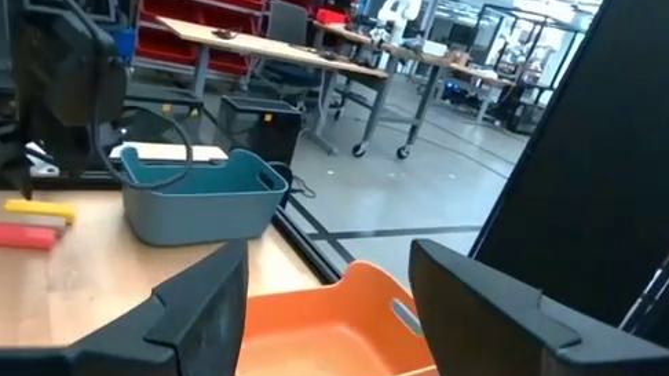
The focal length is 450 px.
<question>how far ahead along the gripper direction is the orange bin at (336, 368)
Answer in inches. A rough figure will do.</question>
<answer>9</answer>
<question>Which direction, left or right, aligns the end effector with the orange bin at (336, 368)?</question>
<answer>right</answer>
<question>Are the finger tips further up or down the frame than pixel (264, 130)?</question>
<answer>down</answer>
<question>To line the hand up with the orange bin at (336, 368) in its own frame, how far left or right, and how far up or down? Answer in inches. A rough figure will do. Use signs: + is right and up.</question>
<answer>[1, -10]</answer>
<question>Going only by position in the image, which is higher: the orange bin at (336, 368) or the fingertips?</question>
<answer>the fingertips</answer>
